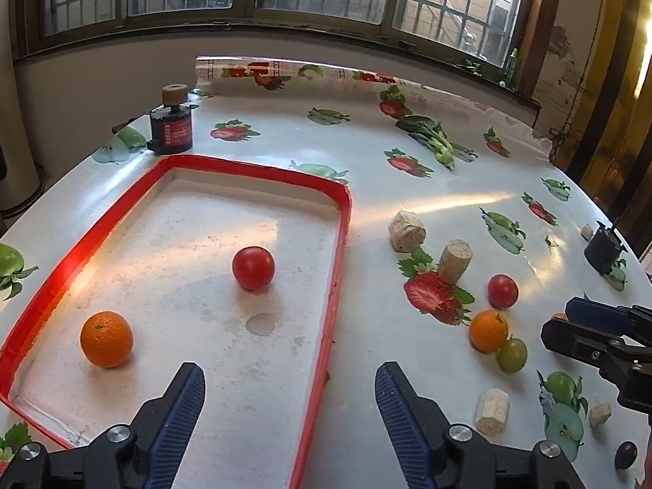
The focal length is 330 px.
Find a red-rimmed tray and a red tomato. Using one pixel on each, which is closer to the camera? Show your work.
Red-rimmed tray: at (155, 258), depth ≈ 26.3 cm
Red tomato: at (253, 266), depth ≈ 23.5 cm
Comparison: 23.5 < 26.3
Answer: red tomato
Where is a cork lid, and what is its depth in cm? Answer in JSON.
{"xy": [173, 93], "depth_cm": 34.4}
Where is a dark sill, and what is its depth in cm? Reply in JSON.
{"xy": [505, 93], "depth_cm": 103.5}
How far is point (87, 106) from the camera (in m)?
1.342
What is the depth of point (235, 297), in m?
0.245
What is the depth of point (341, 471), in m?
0.168
